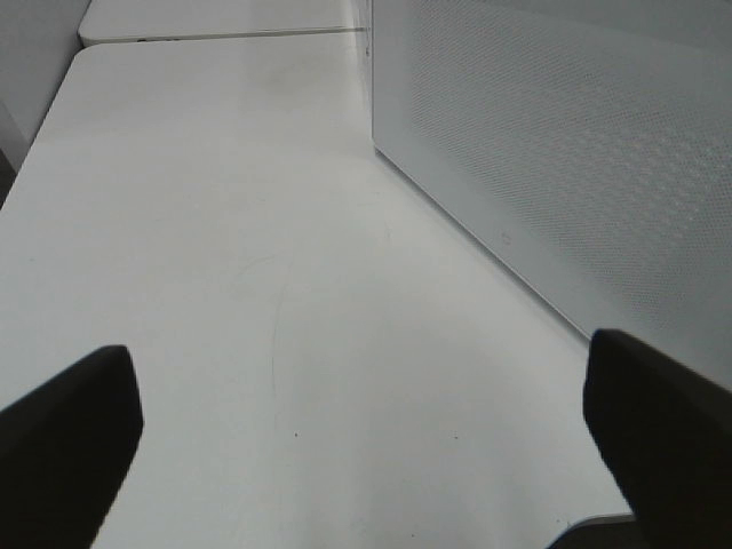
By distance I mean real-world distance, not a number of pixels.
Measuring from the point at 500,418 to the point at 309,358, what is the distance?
137mm

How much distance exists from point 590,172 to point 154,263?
338 millimetres

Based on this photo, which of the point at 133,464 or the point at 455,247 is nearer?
the point at 133,464

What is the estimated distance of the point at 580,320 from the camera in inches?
15.86

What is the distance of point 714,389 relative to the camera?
0.093m

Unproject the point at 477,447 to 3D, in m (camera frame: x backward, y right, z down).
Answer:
(-0.360, 0.072, 0.126)

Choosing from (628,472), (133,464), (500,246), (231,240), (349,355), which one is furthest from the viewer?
(231,240)

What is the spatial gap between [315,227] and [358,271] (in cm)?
6.3

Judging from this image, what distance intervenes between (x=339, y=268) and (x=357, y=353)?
0.081 m

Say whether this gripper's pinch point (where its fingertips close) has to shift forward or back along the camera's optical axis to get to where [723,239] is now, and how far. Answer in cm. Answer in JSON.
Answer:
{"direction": "forward", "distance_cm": 15.9}

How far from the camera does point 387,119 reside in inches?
19.98

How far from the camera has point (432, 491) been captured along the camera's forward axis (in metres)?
0.343

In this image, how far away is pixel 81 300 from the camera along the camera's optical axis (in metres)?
0.444

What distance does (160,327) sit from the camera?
42.6cm

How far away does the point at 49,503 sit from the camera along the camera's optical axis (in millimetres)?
90

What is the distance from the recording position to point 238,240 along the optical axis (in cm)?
48.0

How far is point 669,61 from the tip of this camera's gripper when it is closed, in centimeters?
23.6

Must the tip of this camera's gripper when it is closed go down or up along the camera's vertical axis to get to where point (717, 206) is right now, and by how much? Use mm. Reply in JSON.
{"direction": "up", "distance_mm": 52}

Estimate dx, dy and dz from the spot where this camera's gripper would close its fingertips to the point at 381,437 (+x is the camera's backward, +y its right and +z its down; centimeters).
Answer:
(-24.4, 1.1, 9.0)

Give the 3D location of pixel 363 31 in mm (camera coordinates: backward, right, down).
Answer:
(-701, -1, -270)

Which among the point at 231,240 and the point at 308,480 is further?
the point at 231,240

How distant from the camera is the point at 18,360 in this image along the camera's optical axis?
0.410 metres

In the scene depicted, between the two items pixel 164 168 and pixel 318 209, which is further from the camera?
pixel 164 168

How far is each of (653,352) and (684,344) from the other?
0.256 m

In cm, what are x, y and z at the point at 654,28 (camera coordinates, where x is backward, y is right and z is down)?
(-26.5, 13.5, -10.3)

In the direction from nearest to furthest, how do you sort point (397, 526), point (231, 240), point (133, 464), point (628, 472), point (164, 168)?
point (628, 472), point (397, 526), point (133, 464), point (231, 240), point (164, 168)

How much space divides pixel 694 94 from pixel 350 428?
27.0 cm
